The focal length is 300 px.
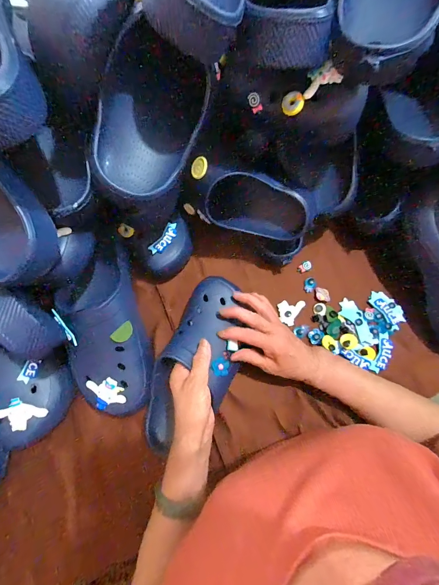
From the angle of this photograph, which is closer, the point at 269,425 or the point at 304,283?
the point at 269,425

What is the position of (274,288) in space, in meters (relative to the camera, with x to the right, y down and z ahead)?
(0.096, -0.007, 0.518)

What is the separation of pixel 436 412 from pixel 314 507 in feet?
0.811

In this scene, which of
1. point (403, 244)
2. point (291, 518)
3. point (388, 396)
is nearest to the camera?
point (291, 518)

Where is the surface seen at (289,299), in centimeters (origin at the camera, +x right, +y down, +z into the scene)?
(11.9, 1.2, 50.8)

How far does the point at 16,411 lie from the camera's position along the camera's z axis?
0.394m

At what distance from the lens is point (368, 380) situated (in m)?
0.425

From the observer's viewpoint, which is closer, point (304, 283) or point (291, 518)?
point (291, 518)

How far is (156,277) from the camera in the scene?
1.632 ft

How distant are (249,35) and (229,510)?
47.3cm

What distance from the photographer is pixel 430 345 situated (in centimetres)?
47.3

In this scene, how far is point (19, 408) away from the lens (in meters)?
0.396

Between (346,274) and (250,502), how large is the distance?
0.383 meters

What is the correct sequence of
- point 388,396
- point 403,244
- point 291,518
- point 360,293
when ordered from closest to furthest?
point 291,518, point 388,396, point 403,244, point 360,293

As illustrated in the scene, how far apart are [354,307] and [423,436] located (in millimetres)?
195

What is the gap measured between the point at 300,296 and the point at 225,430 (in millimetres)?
243

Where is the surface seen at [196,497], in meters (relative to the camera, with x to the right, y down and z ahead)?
(-0.027, 0.250, 0.364)

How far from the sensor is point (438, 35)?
398mm

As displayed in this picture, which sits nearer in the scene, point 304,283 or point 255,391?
point 255,391

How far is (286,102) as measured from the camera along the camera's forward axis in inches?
13.07

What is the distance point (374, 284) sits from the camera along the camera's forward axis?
50.3 centimetres

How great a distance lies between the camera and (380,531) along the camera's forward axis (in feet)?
0.719

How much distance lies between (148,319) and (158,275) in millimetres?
75
